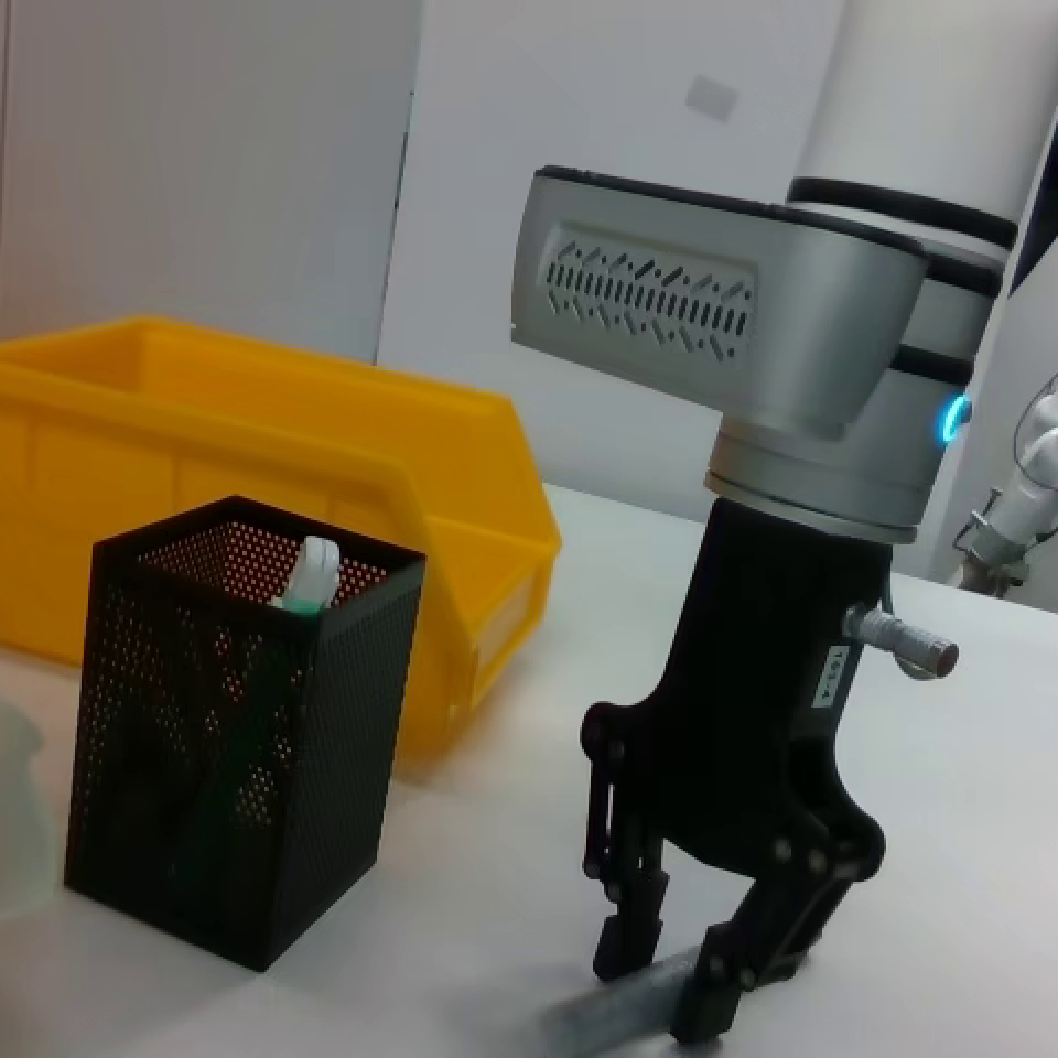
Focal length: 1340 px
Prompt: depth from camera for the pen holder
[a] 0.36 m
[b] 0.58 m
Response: a

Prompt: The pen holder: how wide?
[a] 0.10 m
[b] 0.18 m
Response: a

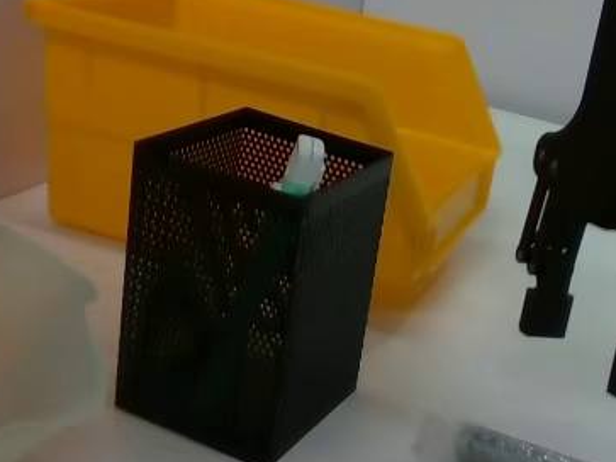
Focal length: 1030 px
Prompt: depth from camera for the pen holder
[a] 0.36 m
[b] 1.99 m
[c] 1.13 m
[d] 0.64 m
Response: a

